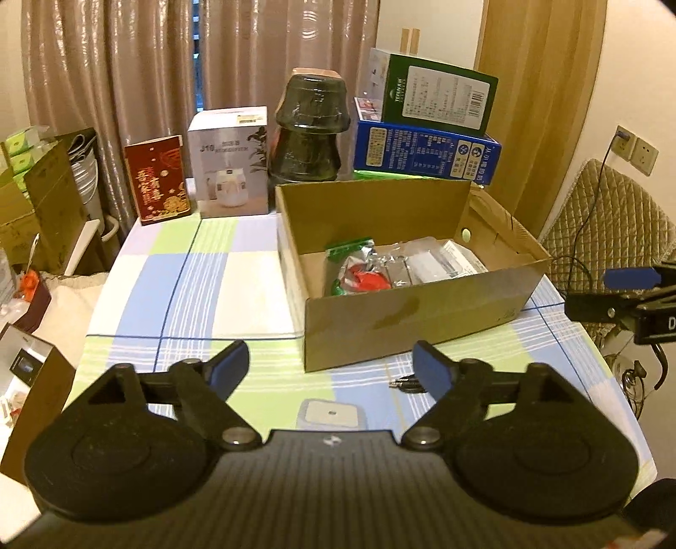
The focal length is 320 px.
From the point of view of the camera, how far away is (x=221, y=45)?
0.933 meters

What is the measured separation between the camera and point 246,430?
0.062 meters

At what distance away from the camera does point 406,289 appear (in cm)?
28.3

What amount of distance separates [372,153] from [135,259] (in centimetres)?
43.2

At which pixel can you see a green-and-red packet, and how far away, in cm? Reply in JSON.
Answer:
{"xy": [353, 270], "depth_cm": 39.3}

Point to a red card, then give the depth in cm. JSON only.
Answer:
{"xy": [159, 180], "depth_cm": 44.4}

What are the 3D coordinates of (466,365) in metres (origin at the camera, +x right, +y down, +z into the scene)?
(0.043, 0.031, 0.097)

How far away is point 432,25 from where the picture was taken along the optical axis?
599 mm

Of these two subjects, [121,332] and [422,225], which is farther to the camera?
[422,225]

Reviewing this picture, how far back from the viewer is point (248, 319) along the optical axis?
0.383 m

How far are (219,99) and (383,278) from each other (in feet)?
3.766

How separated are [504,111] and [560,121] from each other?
230mm

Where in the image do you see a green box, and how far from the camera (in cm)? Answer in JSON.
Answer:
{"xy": [435, 91], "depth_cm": 42.5}

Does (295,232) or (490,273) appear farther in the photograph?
(295,232)

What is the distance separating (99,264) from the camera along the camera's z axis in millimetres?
1049

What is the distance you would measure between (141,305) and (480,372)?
0.422 meters

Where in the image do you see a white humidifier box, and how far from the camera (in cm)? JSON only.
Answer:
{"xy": [230, 163], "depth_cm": 46.5}

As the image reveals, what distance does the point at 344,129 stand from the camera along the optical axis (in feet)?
1.473

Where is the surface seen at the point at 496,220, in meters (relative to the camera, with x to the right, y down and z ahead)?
(0.235, -0.083, 0.426)

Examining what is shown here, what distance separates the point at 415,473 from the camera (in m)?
0.049

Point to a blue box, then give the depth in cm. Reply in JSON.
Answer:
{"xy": [427, 154], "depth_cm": 50.0}

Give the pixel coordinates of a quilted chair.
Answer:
[609,220]

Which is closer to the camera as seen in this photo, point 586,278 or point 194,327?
point 194,327
